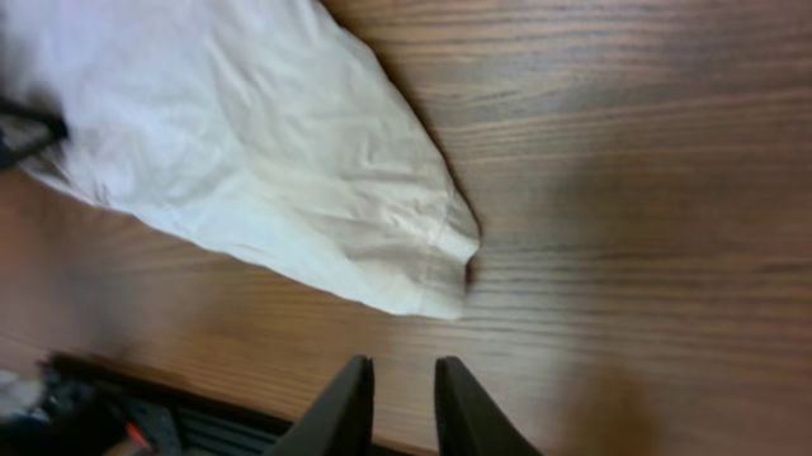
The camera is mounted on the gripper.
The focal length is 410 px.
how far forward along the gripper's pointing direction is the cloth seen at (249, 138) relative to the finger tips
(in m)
Approximately 0.216 meters
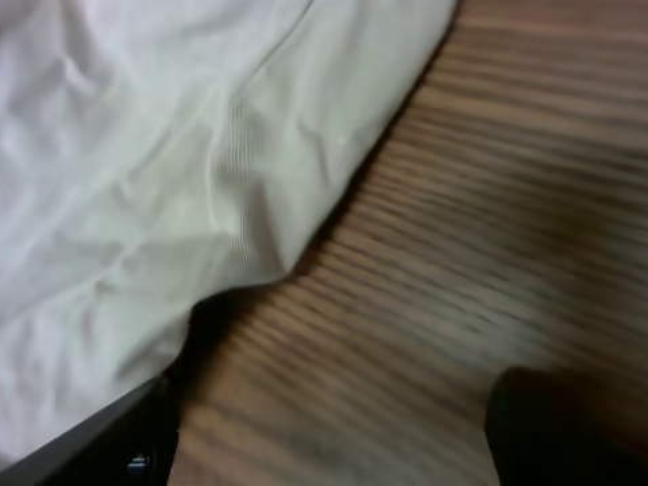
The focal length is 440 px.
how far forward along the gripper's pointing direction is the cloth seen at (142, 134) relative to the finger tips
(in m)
Approximately 0.081 meters
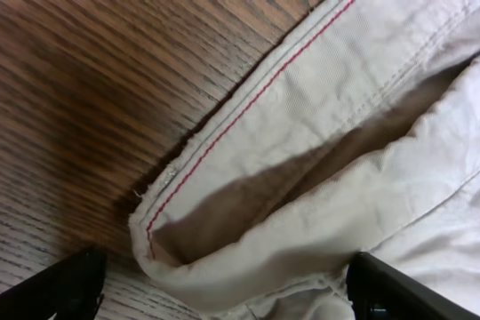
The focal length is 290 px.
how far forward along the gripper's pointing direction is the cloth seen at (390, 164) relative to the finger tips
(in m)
Approximately 0.014 meters
